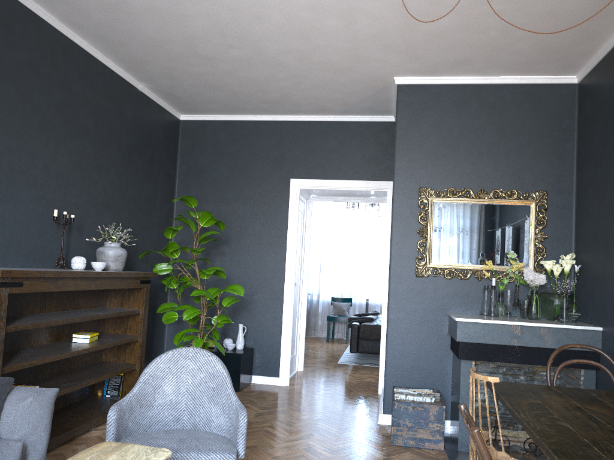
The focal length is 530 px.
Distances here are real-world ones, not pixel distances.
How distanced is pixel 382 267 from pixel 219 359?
25.1 feet

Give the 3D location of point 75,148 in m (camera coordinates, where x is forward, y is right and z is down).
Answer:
(4.23, -1.84, -0.71)

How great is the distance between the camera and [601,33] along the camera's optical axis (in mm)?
3675

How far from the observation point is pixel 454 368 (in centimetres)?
428

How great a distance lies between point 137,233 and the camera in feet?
17.4

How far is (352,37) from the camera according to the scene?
394 cm

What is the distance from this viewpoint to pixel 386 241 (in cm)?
573

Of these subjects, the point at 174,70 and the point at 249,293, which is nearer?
the point at 174,70

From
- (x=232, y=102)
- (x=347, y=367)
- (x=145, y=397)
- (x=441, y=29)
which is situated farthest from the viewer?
(x=347, y=367)

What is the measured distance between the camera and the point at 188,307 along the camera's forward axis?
16.2 feet

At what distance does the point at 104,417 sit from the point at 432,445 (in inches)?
96.8

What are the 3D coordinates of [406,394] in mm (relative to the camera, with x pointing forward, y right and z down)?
(4176, 784, 1226)

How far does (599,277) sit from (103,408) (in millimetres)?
3877

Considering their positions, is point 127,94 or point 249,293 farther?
point 249,293

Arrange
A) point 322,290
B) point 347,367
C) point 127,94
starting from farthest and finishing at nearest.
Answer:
point 322,290 > point 347,367 > point 127,94

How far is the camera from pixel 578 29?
362cm

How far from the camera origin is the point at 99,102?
4541 mm

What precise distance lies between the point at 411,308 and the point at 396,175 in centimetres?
116

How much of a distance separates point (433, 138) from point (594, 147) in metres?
1.24

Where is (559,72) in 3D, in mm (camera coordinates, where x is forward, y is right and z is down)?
(4386, 2080, -1368)

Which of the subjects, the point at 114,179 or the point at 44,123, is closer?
the point at 44,123

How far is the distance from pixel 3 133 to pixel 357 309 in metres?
7.70

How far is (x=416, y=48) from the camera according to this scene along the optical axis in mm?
4074
